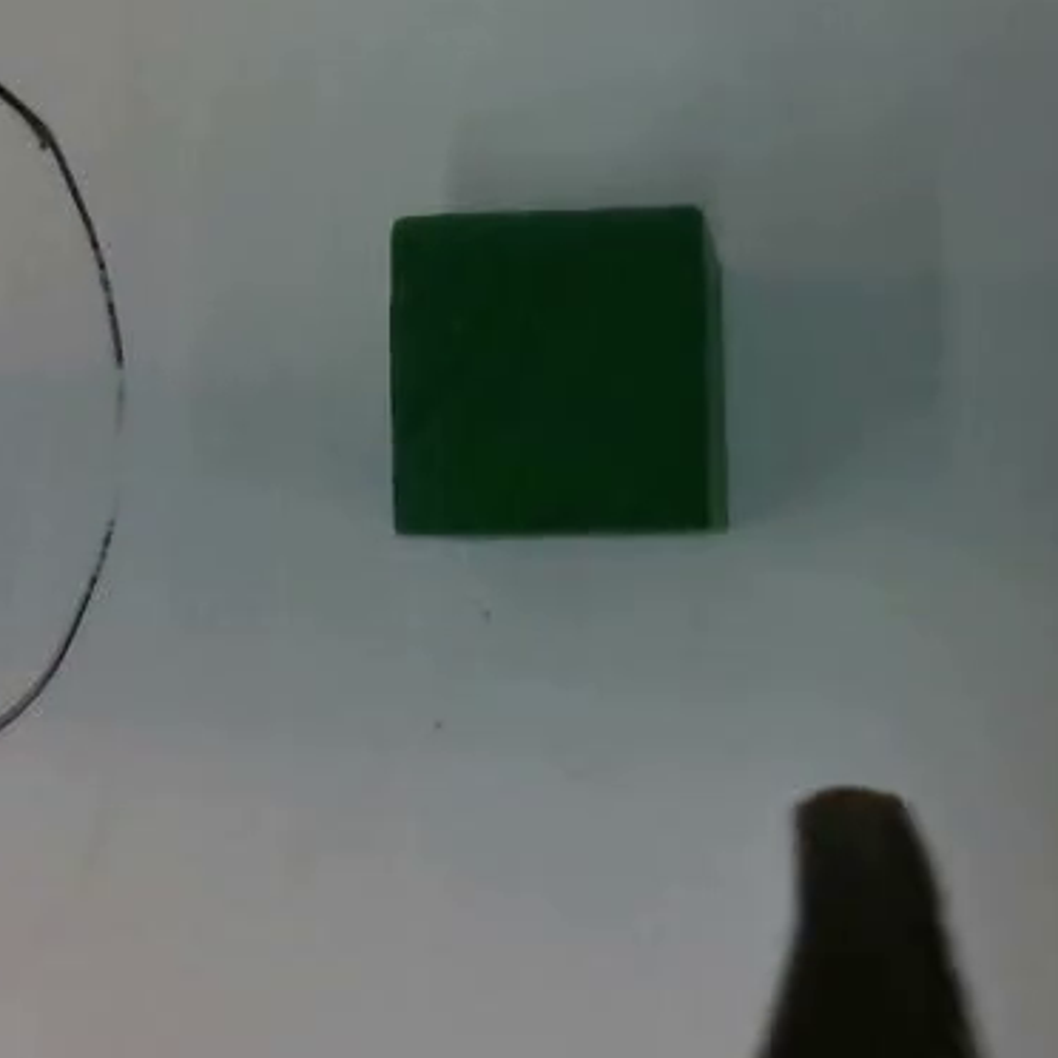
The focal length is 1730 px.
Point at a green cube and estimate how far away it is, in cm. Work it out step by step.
Position in the image: (556, 371)
Edges: (389, 377), (722, 368)
Size in pixels = √((722 − 389)² + (377 − 368)²) = 333 px
True size ≈ 5.0 cm
Depth = focal length × true size / size in pixels = 1730 × 5.0 / 333 = 26.0 cm
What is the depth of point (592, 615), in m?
0.31
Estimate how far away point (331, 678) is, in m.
0.31
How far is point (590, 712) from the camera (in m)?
0.31
